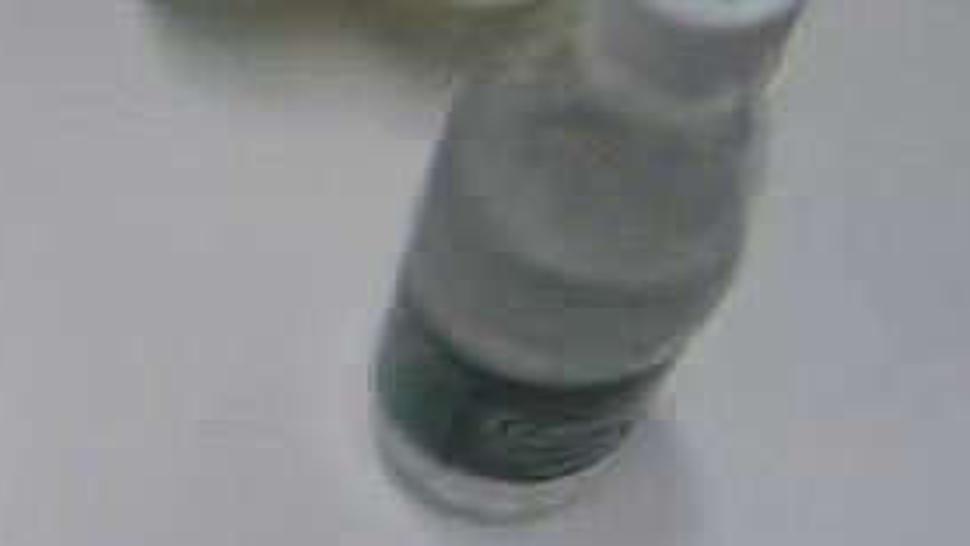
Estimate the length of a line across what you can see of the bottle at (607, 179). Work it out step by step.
Actual size ≈ 5.3 cm
Opposite edges: (450, 125), (745, 227)
Size in pixels = sqrt((745 - 450)^2 + (227 - 125)^2) = 312 px
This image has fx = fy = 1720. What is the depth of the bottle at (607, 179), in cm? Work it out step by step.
Depth = focal length * actual size / size in pixels = 1720 * 5.3 / 312 = 29.2 cm
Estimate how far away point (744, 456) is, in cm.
39.9
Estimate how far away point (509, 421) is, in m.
0.332
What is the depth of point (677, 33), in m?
0.240
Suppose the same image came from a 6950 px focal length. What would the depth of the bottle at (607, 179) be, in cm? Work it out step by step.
Depth = focal length * actual size / size in pixels = 6950 * 5.3 / 312 = 118.1 cm
